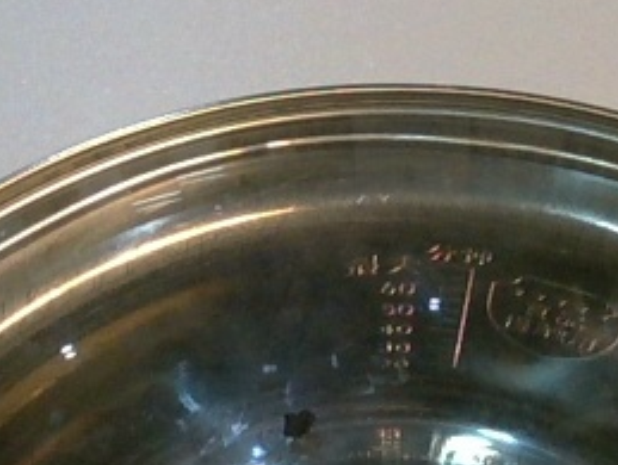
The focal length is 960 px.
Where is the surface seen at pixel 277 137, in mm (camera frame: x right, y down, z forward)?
(-5, -17, 175)

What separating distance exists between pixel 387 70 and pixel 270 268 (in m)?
0.215

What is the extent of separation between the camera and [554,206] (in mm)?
174

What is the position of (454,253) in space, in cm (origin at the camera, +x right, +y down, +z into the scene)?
(2.7, 0.4, 17.8)

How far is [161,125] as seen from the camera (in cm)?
17.4

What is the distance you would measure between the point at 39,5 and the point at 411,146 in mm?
270

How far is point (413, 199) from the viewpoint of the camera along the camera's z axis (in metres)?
0.175

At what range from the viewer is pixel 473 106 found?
0.578ft

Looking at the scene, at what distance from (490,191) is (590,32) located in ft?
0.769

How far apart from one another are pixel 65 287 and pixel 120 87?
0.223 m

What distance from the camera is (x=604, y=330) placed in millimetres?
177

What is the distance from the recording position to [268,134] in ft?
0.574

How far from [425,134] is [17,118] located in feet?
0.774

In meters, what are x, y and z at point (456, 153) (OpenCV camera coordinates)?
(0.027, -0.014, 0.175)

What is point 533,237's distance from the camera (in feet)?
0.575

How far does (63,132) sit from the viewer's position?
366 millimetres

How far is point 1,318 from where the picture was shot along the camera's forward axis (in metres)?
0.161

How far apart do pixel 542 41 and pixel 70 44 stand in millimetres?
186
